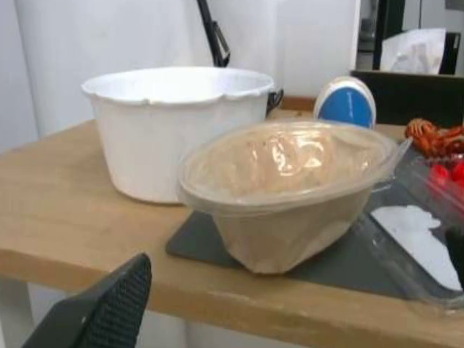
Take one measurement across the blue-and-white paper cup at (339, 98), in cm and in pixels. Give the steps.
Physical size: about 7.7 cm
Opposite edges: (319, 95), (375, 105)
Size in pixels = sqrt((375 - 319)^2 + (105 - 95)^2) = 57 px
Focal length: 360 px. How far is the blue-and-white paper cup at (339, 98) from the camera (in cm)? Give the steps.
Depth = focal length * physical size / size in pixels = 360 * 7.7 / 57 = 48.6 cm
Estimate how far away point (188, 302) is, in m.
0.28
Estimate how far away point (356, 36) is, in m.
0.77
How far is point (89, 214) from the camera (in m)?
0.38
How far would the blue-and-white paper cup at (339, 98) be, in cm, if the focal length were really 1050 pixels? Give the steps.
Depth = focal length * physical size / size in pixels = 1050 * 7.7 / 57 = 141.8 cm
